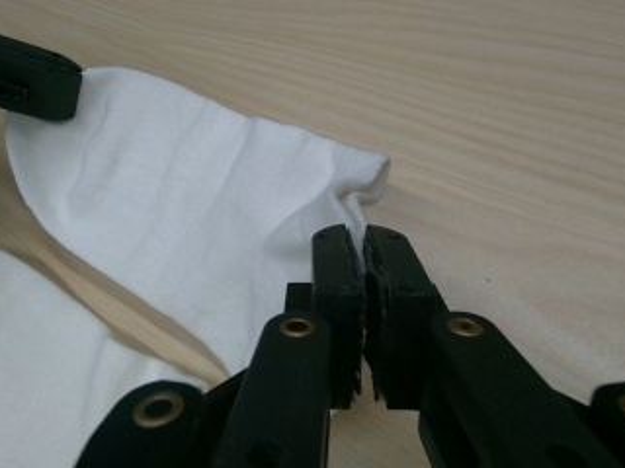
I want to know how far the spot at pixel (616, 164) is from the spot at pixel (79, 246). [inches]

About 8.6 in.

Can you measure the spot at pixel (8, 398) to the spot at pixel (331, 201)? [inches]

About 5.6 in.

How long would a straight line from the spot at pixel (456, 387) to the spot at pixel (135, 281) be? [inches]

About 5.7 in.

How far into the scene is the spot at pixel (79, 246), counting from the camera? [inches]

About 7.2 in.

